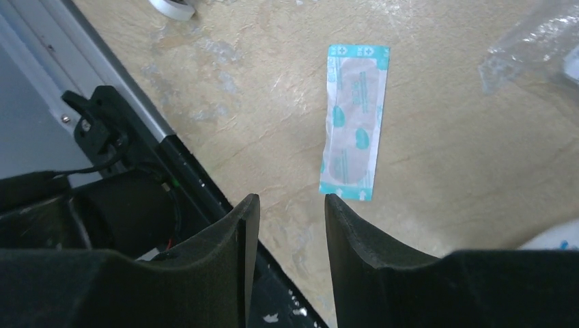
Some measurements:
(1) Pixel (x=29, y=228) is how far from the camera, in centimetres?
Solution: Roughly 13.1cm from the viewpoint.
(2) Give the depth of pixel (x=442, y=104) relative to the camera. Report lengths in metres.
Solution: Pixel (x=442, y=104) sits about 0.152m away.
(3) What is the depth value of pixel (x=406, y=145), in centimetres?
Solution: Roughly 16.5cm from the viewpoint.
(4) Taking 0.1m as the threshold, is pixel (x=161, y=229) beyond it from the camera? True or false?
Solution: true
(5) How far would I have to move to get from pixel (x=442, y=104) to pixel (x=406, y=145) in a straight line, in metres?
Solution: About 0.028m apart.
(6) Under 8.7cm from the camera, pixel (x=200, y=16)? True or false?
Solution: false
